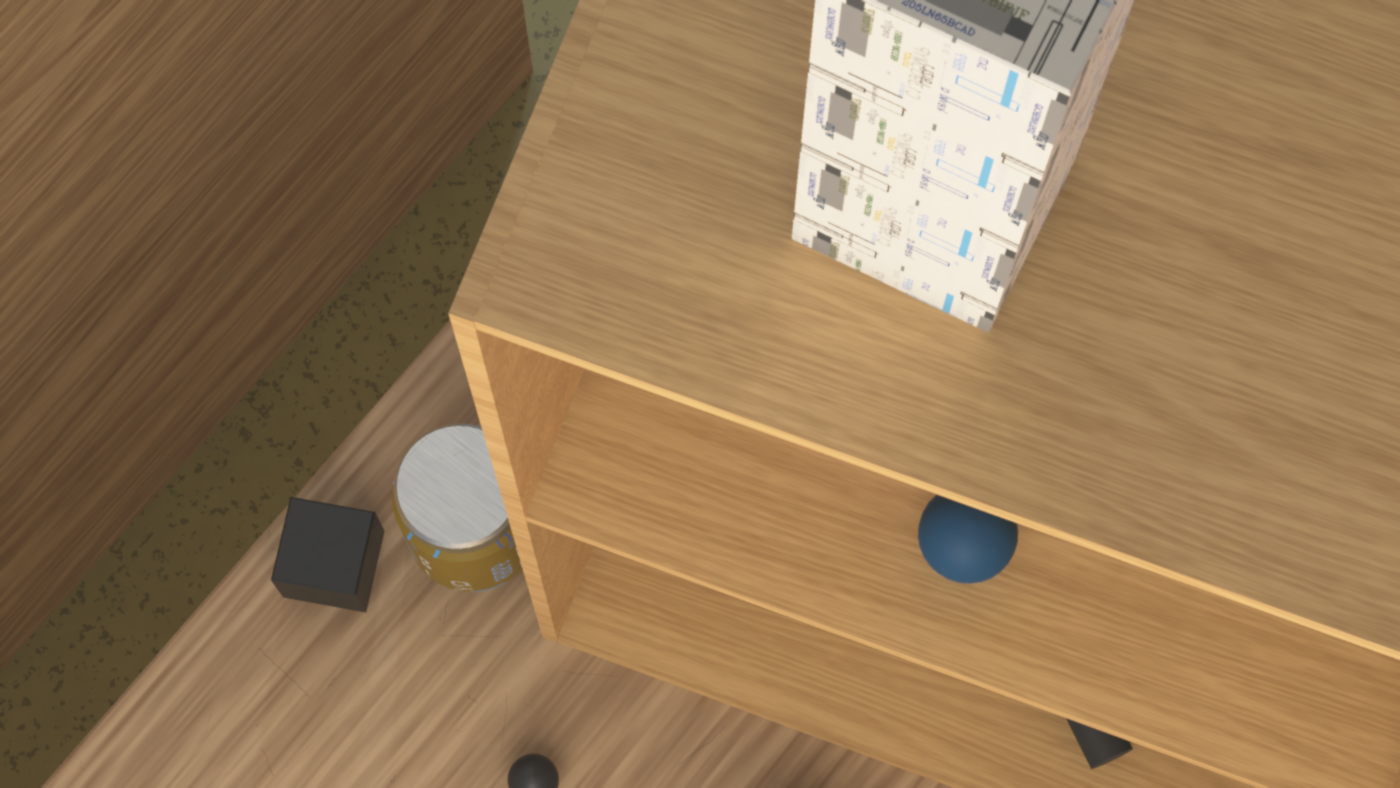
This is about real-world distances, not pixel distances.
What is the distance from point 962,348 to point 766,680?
558 millimetres

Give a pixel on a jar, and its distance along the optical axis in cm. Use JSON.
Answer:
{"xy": [454, 510], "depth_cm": 136.1}

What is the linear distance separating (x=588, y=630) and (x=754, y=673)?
3.62 inches

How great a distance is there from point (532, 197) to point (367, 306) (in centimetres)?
153.6

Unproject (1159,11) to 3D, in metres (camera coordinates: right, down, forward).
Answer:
(0.160, -0.134, 0.933)

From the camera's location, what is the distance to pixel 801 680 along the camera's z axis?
142.8 cm

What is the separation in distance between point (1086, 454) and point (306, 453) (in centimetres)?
157.8

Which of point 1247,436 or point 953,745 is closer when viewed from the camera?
point 1247,436

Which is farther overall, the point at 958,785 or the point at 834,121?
the point at 958,785

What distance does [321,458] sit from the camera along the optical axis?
2.390 meters

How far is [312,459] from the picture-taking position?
2.390 m

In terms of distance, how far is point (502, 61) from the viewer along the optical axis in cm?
240.5

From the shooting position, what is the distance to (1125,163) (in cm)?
91.7

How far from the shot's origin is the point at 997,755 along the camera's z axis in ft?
4.649

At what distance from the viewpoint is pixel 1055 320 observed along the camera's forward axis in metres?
0.901

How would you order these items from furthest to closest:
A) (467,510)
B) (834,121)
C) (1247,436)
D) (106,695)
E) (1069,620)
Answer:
(106,695), (467,510), (1069,620), (1247,436), (834,121)

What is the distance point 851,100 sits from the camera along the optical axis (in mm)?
775

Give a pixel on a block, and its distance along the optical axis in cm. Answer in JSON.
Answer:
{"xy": [328, 554], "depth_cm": 140.9}

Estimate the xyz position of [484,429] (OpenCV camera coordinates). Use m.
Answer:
(-0.084, 0.014, 1.041)
